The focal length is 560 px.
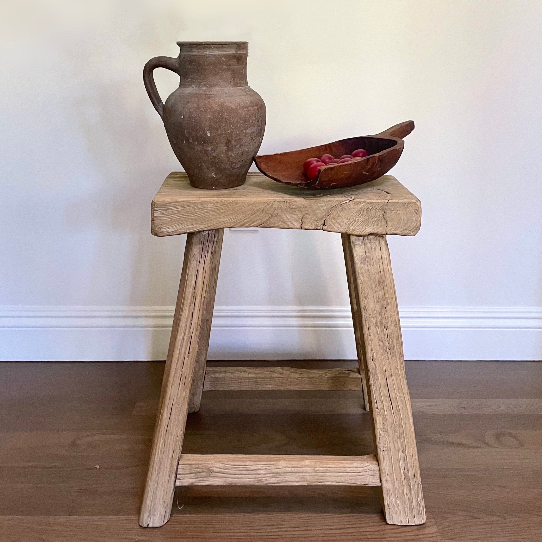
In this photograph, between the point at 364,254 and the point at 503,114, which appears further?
the point at 503,114

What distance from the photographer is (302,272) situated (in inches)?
62.7

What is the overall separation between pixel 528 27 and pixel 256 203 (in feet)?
3.11

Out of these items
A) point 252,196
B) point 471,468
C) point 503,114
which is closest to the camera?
point 252,196

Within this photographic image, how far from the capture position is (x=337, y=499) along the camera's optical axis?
112 cm

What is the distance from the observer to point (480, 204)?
5.07 ft

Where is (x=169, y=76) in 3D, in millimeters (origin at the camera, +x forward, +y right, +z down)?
(1428, -260, -495)

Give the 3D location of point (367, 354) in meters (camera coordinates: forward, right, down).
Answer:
(1.02, 0.18, 0.15)

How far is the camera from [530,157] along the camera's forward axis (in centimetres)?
151

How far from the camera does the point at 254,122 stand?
1022mm

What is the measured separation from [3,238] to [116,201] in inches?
13.6

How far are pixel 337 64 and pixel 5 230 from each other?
1014 mm

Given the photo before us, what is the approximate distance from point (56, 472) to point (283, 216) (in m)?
0.75

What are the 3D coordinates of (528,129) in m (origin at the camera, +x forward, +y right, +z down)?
(1.48, 0.68, -0.37)

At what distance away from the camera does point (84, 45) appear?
142 centimetres

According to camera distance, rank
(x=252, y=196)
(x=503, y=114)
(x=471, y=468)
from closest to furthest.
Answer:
(x=252, y=196), (x=471, y=468), (x=503, y=114)

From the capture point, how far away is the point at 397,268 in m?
1.60

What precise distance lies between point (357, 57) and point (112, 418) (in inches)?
43.1

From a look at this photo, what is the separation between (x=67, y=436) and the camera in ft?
4.31

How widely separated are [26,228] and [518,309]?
142 centimetres

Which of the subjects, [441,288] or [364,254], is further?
[441,288]

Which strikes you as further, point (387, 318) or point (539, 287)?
point (539, 287)

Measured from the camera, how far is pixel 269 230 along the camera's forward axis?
1.57 m
